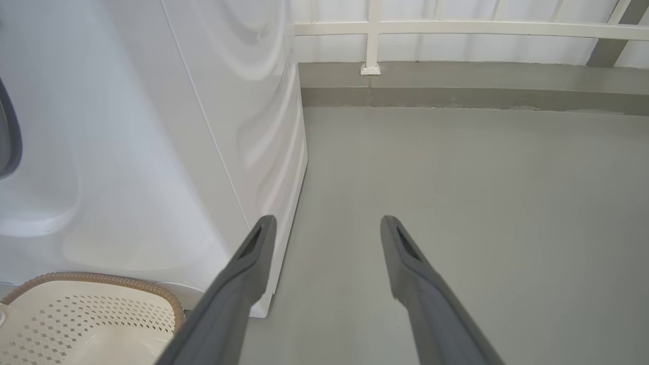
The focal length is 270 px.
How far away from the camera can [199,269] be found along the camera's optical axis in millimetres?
298

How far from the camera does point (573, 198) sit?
1.836 feet

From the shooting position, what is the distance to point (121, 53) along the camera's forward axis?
0.135 m

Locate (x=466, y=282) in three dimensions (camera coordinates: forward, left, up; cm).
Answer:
(44.7, -24.1, -17.0)

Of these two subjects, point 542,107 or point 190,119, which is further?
point 542,107

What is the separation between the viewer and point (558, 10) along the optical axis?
0.800m

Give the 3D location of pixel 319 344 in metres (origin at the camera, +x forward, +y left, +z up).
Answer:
(0.391, 0.008, -0.243)

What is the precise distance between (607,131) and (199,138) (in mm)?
1045

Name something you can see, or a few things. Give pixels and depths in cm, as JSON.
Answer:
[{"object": "white railing", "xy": [459, 28], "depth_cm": 84.1}]

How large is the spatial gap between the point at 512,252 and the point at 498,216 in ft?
0.281

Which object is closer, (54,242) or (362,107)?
(54,242)

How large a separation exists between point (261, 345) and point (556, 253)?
0.539 m

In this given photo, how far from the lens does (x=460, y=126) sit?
780mm

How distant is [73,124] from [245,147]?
0.151m

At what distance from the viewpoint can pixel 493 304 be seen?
416mm

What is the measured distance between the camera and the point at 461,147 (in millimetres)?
710

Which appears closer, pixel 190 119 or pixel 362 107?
pixel 190 119

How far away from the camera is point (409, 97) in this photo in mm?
879
